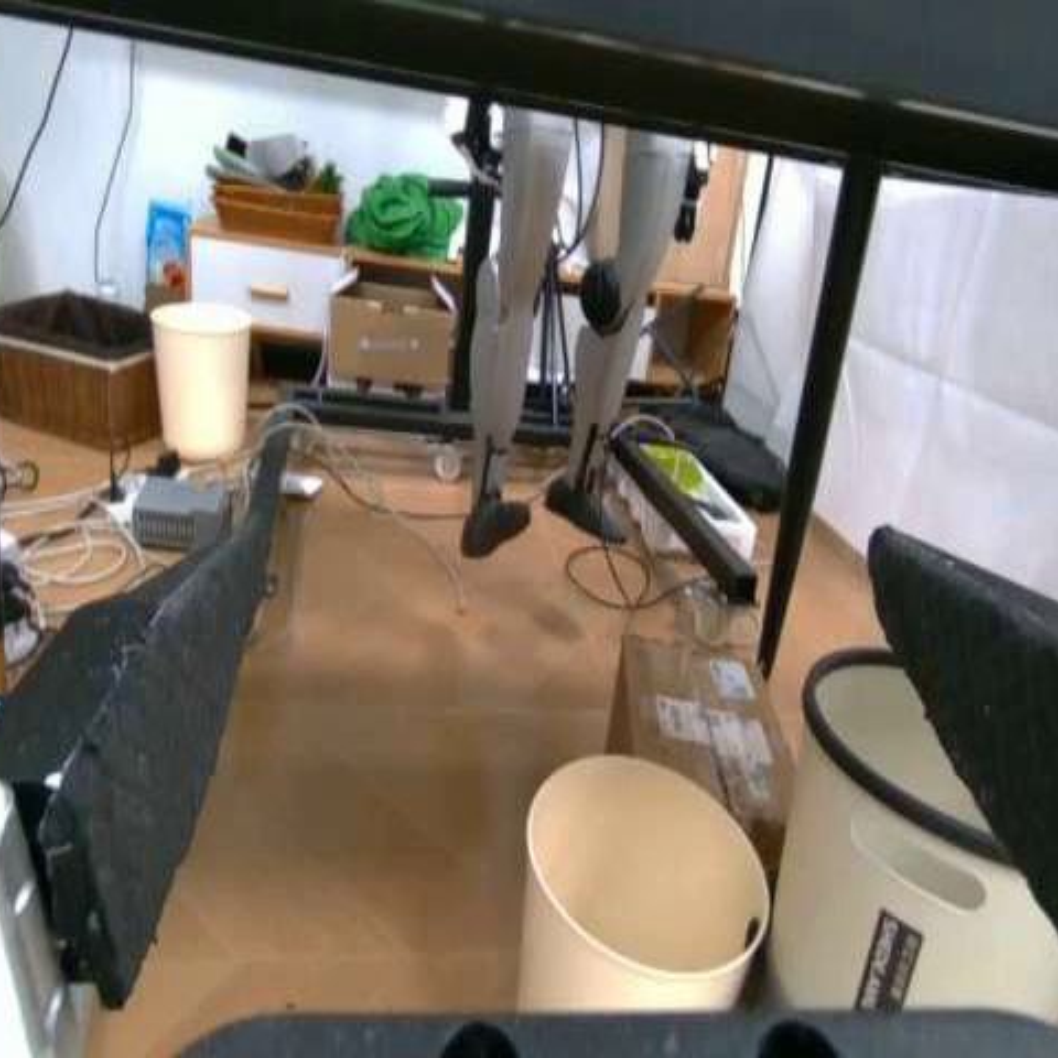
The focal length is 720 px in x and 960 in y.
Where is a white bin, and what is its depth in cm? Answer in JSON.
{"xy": [201, 340], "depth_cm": 172.3}
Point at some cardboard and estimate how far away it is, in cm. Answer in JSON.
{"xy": [691, 710], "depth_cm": 93.1}
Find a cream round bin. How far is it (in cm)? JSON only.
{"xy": [646, 887], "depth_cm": 77.2}
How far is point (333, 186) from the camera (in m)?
2.166
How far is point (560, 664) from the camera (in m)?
1.372
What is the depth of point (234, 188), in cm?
212.0
